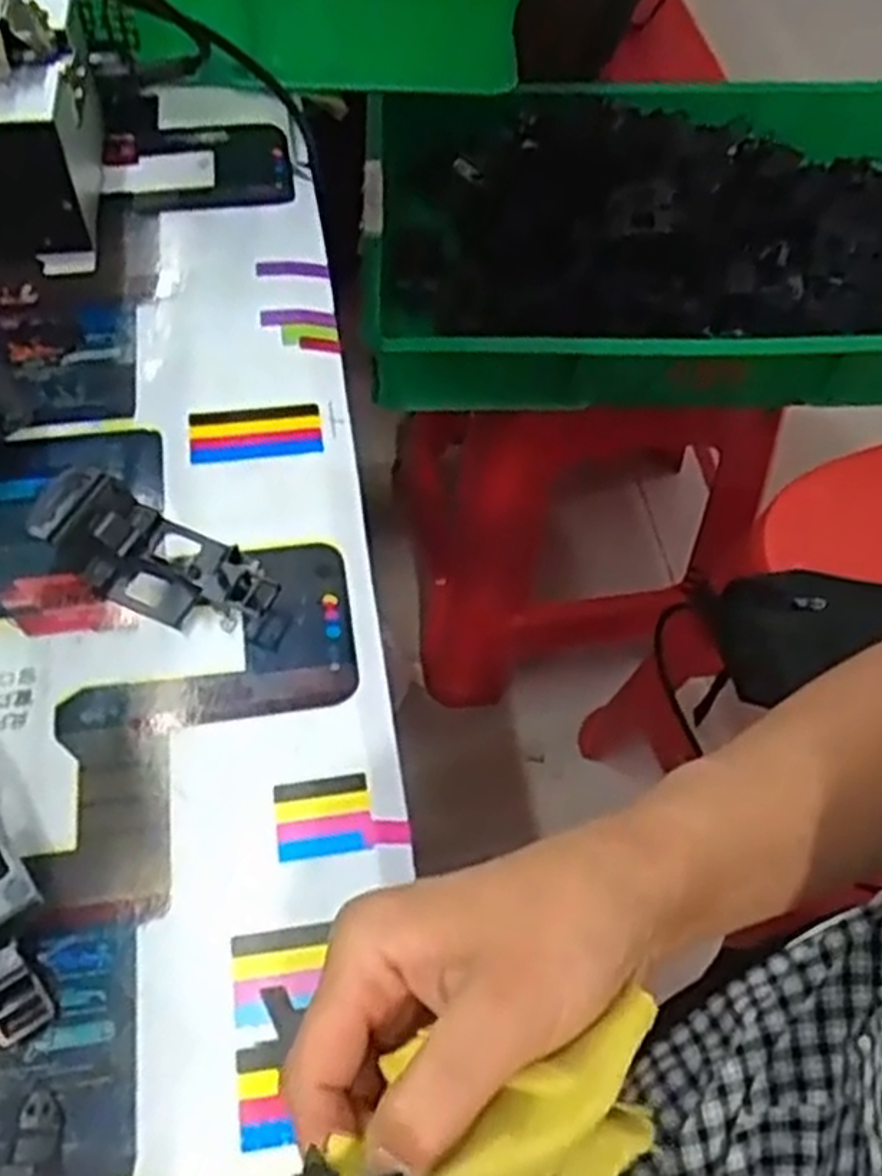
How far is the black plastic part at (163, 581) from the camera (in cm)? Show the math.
Endpoints: (46, 486), (281, 626)
Physical size ~ 11.7 cm
Size in the image = sqrt((281 - 46)**2 + (626 - 486)**2) = 274 px
Focal length ~ 1020 px
Depth = focal length * physical size / size in the image = 1020 * 11.7 / 274 = 43.6 cm
